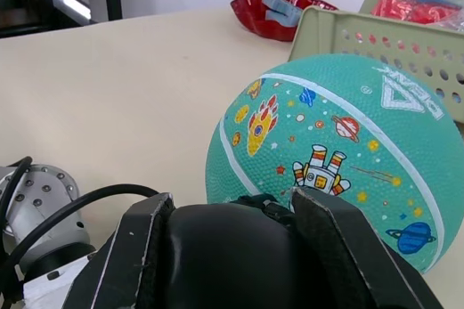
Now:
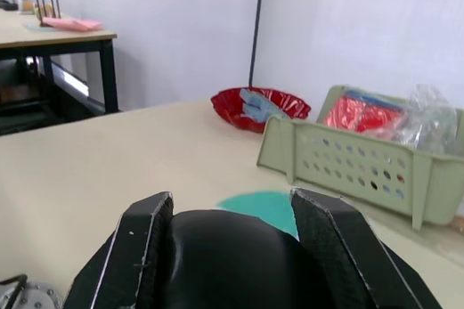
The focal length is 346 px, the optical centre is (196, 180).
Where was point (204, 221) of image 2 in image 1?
on the gripper
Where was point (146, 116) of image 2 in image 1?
[157, 22]
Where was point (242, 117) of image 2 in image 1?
[268, 21]
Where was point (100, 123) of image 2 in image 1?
[103, 29]
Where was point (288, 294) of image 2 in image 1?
on the gripper
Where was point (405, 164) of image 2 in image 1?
out of view
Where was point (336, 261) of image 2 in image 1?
on the gripper
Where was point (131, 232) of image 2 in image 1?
on the gripper
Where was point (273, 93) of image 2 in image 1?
out of view
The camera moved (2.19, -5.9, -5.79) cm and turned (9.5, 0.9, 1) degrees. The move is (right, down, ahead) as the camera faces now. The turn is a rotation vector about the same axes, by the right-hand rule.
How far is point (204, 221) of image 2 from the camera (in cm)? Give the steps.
Same point in image 1: it moves with the camera, so can't triangulate
Estimated depth ≈ 8.3 cm
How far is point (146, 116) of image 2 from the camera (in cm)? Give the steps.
Same point in image 1: (157, 22)
Lens distortion: small
Corrected for the turn = (157, 22) rotated by (-9.5, -0.9, -1) degrees = (152, 87)
Shift in y = 87 - 116 = -29 px
Pixels from centre = 87 - 180 = -93 px
Depth = (focal length · move down - pixels from centre · move ahead) / shift = (346 · (-5.9) - (-93) · (-5.79)) / (-29) = (-2041.4 - 538.47) / (-29) = -2579.87 / (-29) = 89.0 cm
